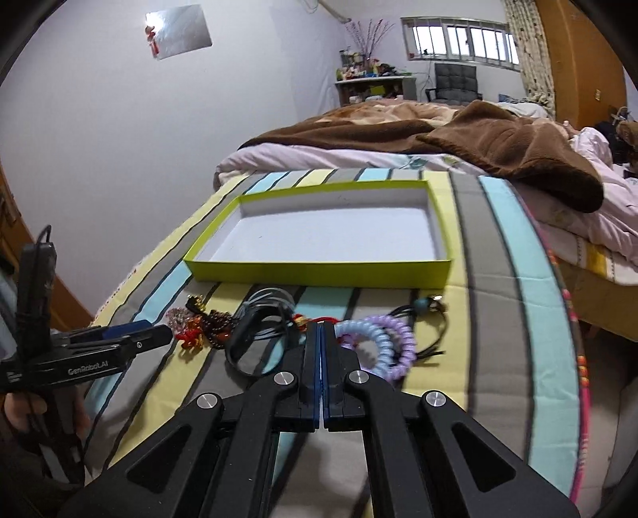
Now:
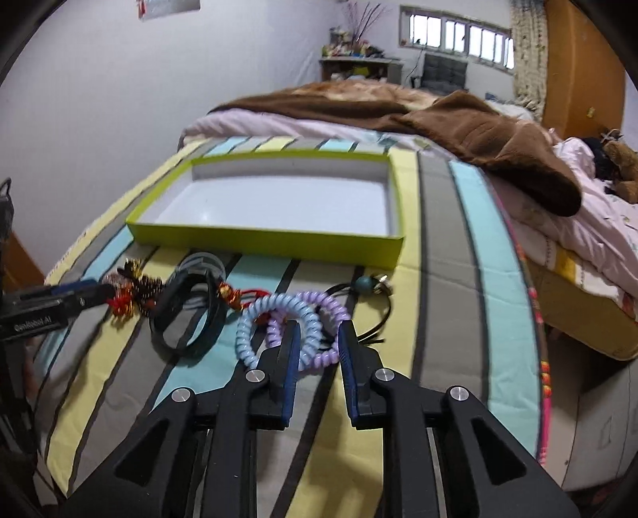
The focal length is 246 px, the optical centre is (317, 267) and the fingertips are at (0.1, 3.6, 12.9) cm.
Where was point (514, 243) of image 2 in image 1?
[546, 250]
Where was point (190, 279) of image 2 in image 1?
[262, 312]
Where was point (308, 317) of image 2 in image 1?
[379, 338]
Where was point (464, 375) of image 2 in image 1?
[512, 376]
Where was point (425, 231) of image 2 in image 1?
[467, 249]
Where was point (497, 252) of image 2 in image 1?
[532, 260]
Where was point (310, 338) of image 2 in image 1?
[383, 356]
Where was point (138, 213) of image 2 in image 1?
[194, 252]
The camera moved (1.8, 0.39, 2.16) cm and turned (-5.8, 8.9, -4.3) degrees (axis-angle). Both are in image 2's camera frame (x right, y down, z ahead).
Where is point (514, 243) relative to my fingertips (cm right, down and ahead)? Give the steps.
Match in image 1: (546, 250)
Lens distortion: too large to triangulate
Depth by eye ~ 19.0 cm
Right of the camera ~ 20.2 cm
Down from the camera ~ -2.5 cm
Offset = (right, down, depth) - fingertips = (20.2, -2.5, 19.0) - (0.1, 3.6, 12.9) = (20.1, -6.1, 6.1) cm
Is that point where the fingertips would close? no
